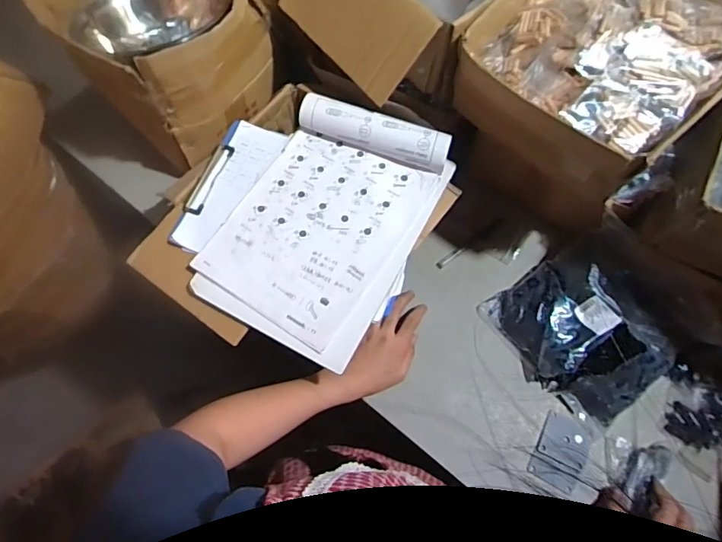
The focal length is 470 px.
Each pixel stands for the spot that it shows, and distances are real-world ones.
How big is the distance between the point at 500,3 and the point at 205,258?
19.38 inches

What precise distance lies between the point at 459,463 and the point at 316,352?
0.876 ft

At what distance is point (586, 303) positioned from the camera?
0.66m

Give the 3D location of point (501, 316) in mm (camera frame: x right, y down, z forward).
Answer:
(214, 69, 717)

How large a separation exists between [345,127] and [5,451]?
165.9cm

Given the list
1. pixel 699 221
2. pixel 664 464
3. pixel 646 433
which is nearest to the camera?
pixel 699 221

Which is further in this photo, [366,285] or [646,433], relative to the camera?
[646,433]

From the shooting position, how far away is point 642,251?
0.63 m

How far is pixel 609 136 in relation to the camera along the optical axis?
1.738 feet

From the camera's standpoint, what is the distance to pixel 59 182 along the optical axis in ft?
2.90

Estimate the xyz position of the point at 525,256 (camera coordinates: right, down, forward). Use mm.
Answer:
(262, -24, 755)

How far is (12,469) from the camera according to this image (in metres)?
1.51

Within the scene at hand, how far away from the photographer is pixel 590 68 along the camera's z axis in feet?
1.80

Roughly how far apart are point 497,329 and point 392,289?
0.21 meters

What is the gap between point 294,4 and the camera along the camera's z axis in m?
0.65

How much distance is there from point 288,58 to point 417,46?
0.31 meters

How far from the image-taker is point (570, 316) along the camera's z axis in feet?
2.17

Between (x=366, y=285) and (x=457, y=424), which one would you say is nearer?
(x=366, y=285)

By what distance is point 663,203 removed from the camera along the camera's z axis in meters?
0.62

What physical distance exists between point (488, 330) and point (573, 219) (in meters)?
0.20

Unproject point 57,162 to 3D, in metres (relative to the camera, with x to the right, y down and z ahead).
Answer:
(-0.576, -0.206, 0.867)

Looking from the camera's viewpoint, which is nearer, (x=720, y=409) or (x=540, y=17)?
(x=540, y=17)

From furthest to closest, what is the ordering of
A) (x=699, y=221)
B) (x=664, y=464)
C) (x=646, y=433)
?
(x=646, y=433) > (x=664, y=464) > (x=699, y=221)
